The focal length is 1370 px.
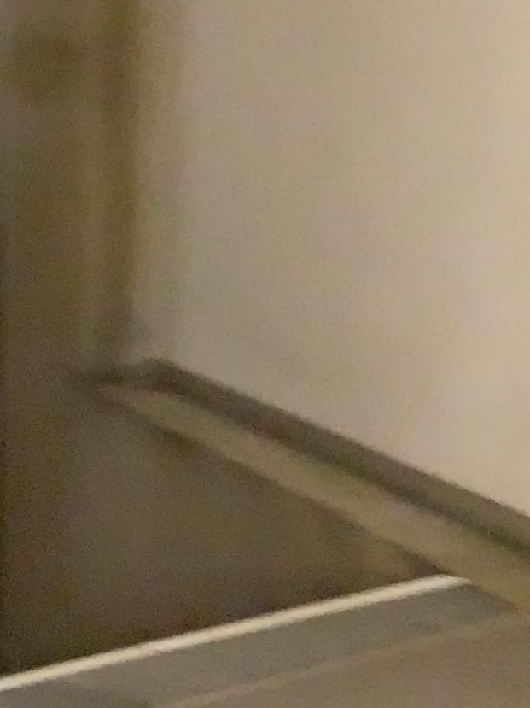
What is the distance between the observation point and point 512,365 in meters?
4.31

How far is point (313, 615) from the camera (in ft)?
12.3

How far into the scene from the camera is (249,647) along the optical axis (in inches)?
140

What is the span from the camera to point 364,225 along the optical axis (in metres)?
4.88

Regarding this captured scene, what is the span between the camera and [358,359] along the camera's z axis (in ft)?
16.4
